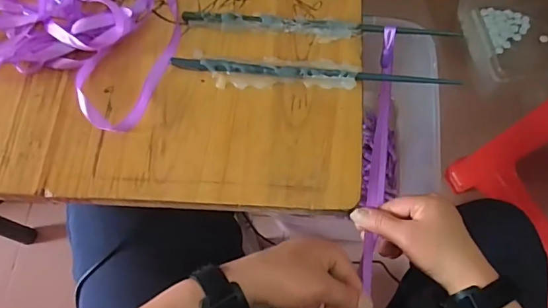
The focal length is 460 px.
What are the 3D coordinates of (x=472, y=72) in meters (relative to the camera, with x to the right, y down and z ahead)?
(0.534, -0.219, 1.188)

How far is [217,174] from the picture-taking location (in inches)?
13.83

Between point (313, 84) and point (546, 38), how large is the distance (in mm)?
1129

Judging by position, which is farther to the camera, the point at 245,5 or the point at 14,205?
the point at 14,205

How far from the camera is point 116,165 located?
359 mm

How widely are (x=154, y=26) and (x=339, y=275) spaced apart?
280 mm

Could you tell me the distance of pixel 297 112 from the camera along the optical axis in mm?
370

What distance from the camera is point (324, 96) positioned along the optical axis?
37.5 cm

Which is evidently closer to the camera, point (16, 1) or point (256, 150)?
point (256, 150)

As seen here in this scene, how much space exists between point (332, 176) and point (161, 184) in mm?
128

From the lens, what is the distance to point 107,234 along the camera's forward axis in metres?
0.493

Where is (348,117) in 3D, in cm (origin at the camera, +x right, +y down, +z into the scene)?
(6.1, -2.9, 36.7)

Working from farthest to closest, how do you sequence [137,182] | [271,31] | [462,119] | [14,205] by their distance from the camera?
[462,119] > [14,205] > [271,31] > [137,182]

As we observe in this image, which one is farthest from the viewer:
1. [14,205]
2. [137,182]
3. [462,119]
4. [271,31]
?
[462,119]

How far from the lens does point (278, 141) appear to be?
35.9cm

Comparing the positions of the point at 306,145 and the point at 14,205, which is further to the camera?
the point at 14,205

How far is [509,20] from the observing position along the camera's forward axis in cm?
124.1

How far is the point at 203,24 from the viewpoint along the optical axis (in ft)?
1.319

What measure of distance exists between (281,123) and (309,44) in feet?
0.260

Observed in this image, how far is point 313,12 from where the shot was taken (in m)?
0.405

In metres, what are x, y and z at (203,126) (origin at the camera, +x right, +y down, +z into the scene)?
(-0.055, -0.022, 0.368)

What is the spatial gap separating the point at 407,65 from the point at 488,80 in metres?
0.266

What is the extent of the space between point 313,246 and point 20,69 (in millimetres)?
286
